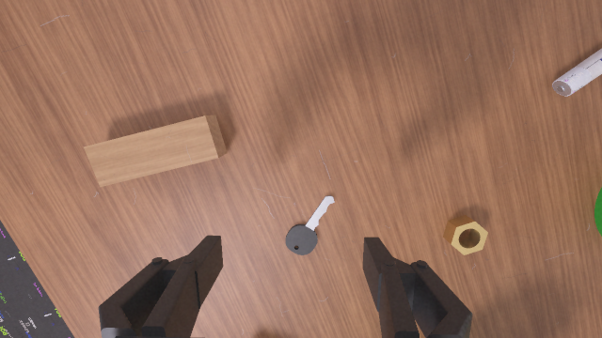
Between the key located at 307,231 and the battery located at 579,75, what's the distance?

22.4 cm.

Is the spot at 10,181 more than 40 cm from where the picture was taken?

Nope.

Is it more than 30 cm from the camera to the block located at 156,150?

Nope.

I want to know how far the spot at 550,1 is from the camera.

19.1 cm.

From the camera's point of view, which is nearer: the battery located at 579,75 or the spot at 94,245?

The battery located at 579,75.

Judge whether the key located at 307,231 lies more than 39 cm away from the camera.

Nope.

